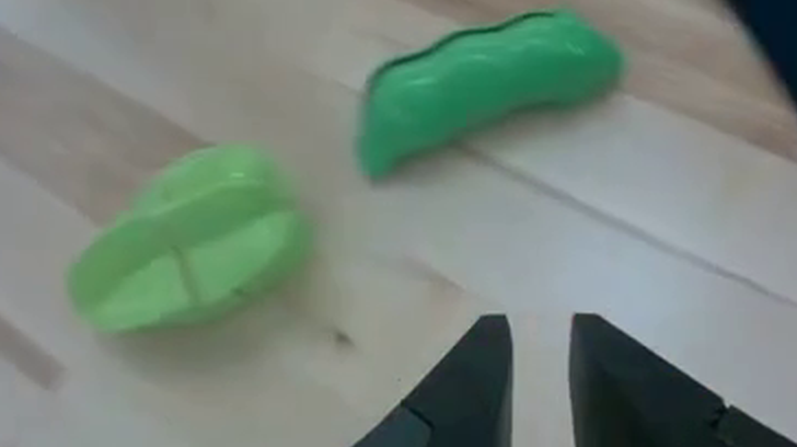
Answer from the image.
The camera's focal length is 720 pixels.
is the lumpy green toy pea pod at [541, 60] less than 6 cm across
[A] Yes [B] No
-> [A]
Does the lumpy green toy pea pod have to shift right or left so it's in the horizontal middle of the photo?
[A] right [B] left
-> [B]
